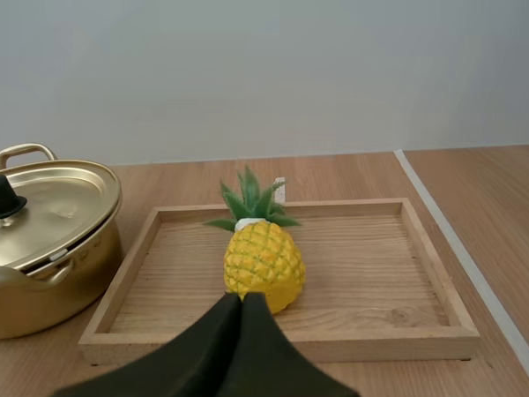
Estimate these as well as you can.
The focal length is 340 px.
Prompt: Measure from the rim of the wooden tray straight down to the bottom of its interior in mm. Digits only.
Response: 16

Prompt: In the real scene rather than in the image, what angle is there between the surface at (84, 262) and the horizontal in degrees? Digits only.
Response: 77

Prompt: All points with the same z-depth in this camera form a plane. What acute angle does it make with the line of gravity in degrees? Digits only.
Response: 33

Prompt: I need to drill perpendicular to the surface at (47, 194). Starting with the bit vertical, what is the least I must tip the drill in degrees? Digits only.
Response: 6

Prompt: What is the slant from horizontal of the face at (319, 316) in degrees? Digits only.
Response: 1

